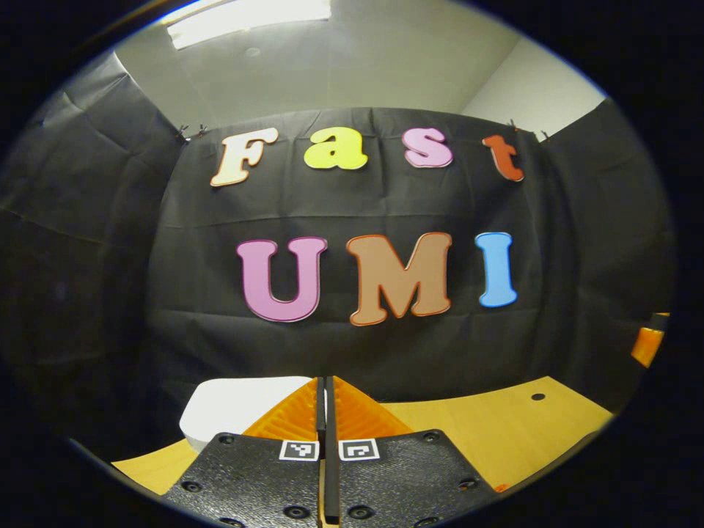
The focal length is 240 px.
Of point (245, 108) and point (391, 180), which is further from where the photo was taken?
point (245, 108)

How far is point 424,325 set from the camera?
2.268 feet

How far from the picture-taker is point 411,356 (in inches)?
26.97

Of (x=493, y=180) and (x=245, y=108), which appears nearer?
(x=493, y=180)

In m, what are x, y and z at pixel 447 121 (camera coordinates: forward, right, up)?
(0.751, 0.429, 0.684)

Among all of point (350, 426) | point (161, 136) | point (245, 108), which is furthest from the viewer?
point (245, 108)

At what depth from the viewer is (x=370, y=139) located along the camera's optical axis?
76.4cm

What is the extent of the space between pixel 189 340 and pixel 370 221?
0.794 m

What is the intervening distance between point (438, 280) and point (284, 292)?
48.8 cm

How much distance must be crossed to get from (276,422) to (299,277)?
63.9cm

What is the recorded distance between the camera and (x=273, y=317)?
0.689 m

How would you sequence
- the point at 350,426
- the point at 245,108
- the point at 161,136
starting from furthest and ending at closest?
the point at 245,108 → the point at 161,136 → the point at 350,426

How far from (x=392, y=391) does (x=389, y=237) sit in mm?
584

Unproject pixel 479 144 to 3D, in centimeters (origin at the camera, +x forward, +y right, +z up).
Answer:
(72.0, 53.6, 54.2)

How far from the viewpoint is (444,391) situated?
662 mm

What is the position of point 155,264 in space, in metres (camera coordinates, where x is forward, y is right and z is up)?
(0.648, -0.738, 0.001)

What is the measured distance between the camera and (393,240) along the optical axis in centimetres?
70.9

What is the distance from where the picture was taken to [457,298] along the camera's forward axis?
0.686 metres

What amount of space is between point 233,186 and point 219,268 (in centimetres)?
35.7

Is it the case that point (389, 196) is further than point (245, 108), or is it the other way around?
point (245, 108)

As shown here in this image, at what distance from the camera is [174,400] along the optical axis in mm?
571

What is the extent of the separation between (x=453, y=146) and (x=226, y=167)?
908 mm

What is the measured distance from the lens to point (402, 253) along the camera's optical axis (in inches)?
27.65
